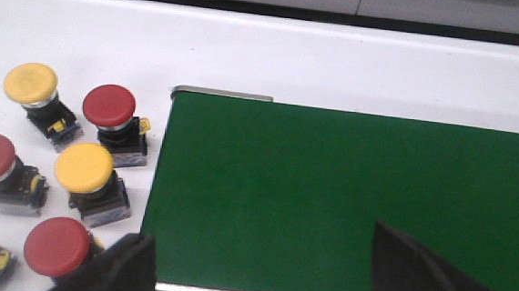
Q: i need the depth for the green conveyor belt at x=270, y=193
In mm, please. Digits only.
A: 311
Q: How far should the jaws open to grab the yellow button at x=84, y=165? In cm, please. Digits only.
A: 3.7
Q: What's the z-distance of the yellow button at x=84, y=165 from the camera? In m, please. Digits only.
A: 0.303
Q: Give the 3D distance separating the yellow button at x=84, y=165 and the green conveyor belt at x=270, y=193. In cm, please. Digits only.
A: 12.8
